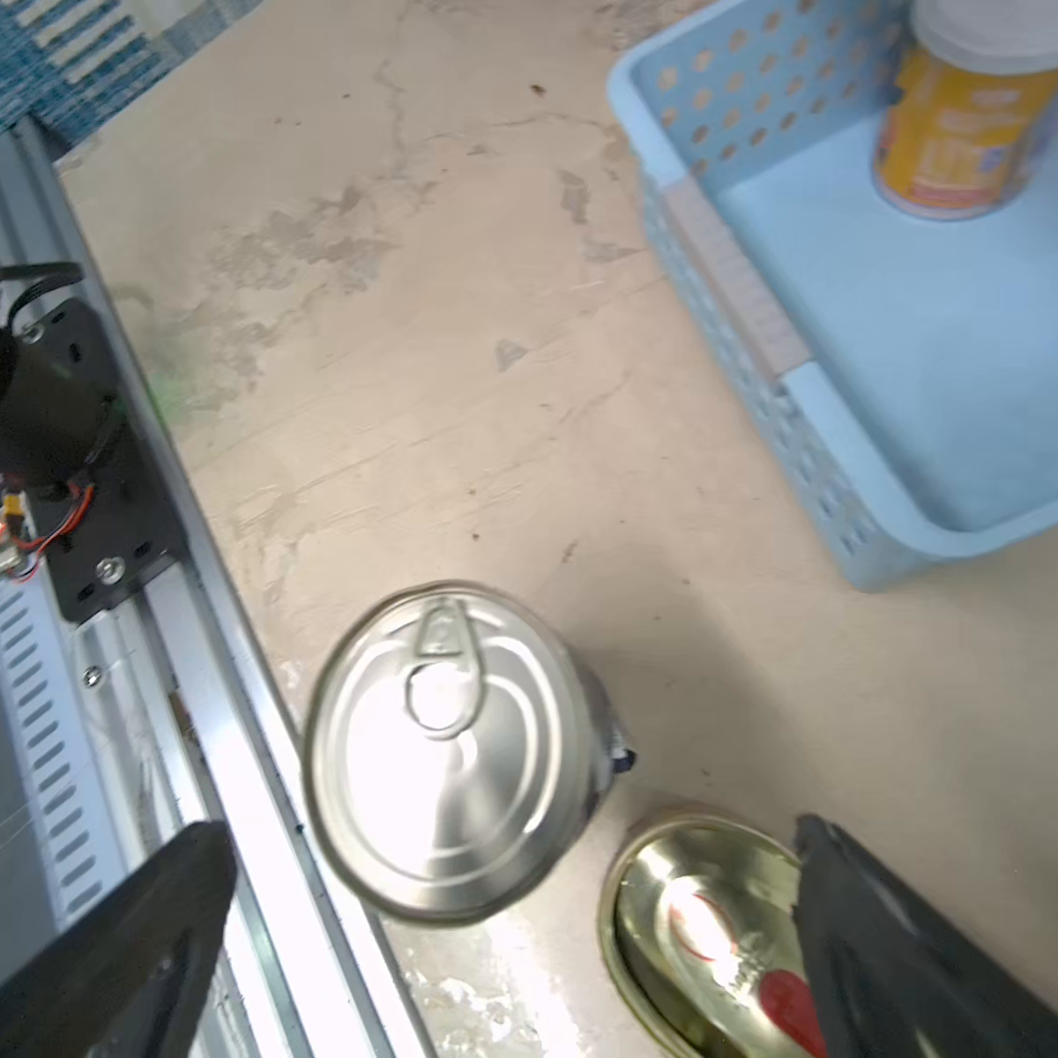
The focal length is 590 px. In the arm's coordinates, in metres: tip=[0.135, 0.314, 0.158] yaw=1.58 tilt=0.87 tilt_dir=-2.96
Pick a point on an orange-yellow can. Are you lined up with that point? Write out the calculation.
Orange-yellow can: pixel (993, 68)
Spot straight below the gripper: (554, 842)
Offset right in the image ≈ 0.160 m
Offset up in the image ≈ 0.232 m
Image right, in the arm's axes = (cos(yaw), sin(yaw)) = (cos(1.58), sin(1.58)) = (-0.009, 1.000)
Image up, in the arm's axes = (-sin(yaw), cos(yaw)) = (-1.000, -0.009)
Move = offset right × image right + offset up × image up = 0.160 × (-0.009, 1.000) + 0.232 × (-1.000, -0.009) = (-0.233, 0.158) m
Goal = tip + move = (0.135, 0.314) + (-0.233, 0.158) = (-0.098, 0.472) m
Distance to move = √((-0.233)² + 0.158²) = 0.282 m
Lined up (within 0.02 m)? 0.282 ≥ 0.02, so no
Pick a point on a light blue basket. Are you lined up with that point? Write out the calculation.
Light blue basket: pixel (981, 372)
Spot straight below the gripper: (554, 842)
Offset right in the image ≈ 0.170 m
Offset up in the image ≈ 0.161 m
Image right, in the arm's axes = (cos(yaw), sin(yaw)) = (cos(1.58), sin(1.58)) = (-0.009, 1.000)
Image up, in the arm's axes = (-sin(yaw), cos(yaw)) = (-1.000, -0.009)
Move = offset right × image right + offset up × image up = 0.170 × (-0.009, 1.000) + 0.161 × (-1.000, -0.009) = (-0.163, 0.169) m
Goal = tip + move = (0.135, 0.314) + (-0.163, 0.169) = (-0.028, 0.483) m
Distance to move = √((-0.163)² + 0.169²) = 0.235 m
Lined up (within 0.02 m)? 0.235 ≥ 0.02, so no
